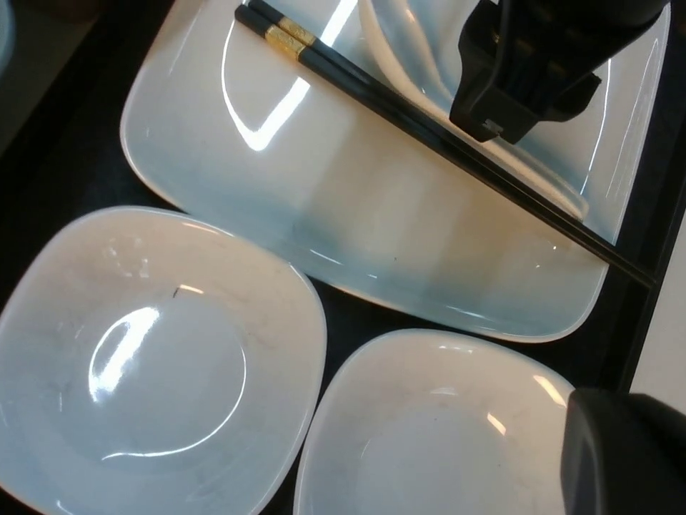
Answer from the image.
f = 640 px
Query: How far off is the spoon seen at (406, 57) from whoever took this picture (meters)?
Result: 0.33 m
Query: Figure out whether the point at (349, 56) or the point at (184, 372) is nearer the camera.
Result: the point at (184, 372)
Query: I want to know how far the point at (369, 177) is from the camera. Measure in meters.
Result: 0.31 m
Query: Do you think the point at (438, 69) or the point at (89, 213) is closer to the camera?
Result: the point at (89, 213)
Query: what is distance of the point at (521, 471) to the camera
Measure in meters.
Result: 0.28 m
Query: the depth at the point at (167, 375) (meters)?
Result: 0.28 m
